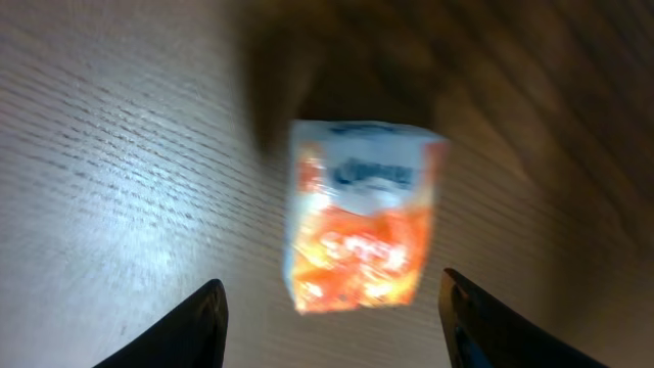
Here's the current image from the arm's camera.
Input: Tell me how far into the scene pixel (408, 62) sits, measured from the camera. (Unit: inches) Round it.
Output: 5 in from the camera.
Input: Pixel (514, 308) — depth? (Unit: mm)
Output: About 201 mm.
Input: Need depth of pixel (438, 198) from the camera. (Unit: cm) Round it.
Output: That's 16 cm.
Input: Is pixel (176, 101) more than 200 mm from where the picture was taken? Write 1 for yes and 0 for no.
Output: 0
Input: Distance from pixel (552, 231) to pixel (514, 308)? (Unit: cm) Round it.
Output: Roughly 5 cm.
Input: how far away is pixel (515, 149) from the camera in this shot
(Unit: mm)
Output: 154 mm, roughly.
